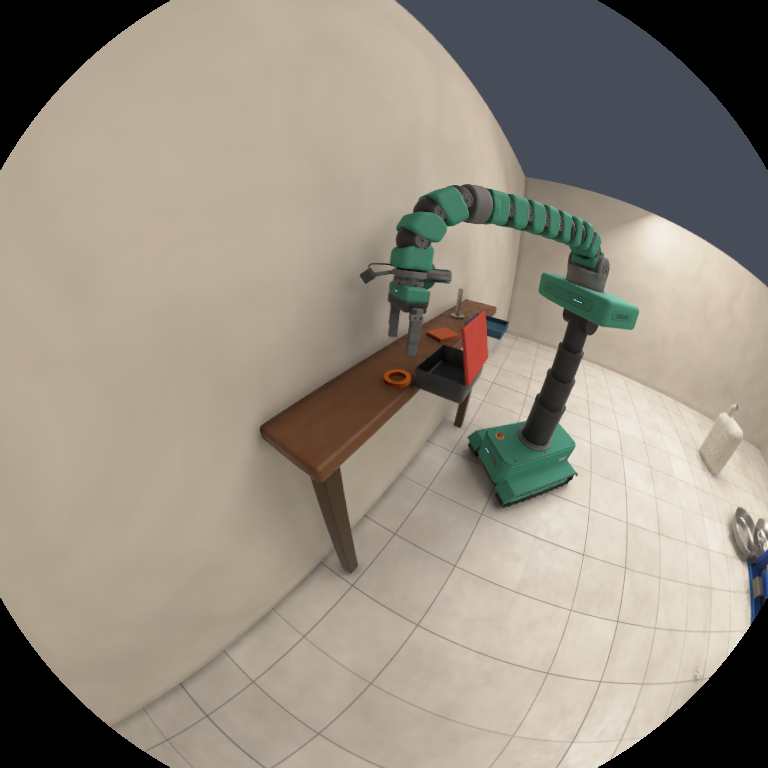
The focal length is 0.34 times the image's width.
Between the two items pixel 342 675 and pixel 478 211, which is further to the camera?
pixel 342 675

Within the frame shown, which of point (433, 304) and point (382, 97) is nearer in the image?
point (382, 97)

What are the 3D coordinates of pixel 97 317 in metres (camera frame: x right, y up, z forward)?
(-0.348, 0.081, 0.177)

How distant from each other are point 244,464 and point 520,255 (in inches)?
125.65

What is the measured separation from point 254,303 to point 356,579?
3.360ft

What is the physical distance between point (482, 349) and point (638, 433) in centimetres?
218.4

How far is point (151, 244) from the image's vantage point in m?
0.207

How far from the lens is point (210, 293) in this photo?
31.1cm

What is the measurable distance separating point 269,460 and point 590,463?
179.9 cm

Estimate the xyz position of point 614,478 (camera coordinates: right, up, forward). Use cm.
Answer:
(147.8, -60.6, 116.4)

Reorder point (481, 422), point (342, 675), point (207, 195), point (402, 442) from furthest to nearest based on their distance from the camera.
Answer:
point (481, 422) → point (402, 442) → point (342, 675) → point (207, 195)

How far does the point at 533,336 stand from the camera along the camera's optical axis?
285.0 centimetres

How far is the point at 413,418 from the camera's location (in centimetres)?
119.9

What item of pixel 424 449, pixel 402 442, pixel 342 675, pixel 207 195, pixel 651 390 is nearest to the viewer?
pixel 207 195

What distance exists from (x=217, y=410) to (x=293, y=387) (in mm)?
173

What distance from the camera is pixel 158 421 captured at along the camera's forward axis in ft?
0.958

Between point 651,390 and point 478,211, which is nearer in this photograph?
point 478,211

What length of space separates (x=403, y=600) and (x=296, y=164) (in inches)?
51.27

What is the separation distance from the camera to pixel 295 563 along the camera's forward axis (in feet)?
2.446

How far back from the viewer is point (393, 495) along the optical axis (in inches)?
47.52

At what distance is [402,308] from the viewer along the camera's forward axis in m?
0.486

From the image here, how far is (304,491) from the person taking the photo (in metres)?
0.670

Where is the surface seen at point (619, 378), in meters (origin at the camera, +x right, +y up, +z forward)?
(2.741, 0.064, 2.222)
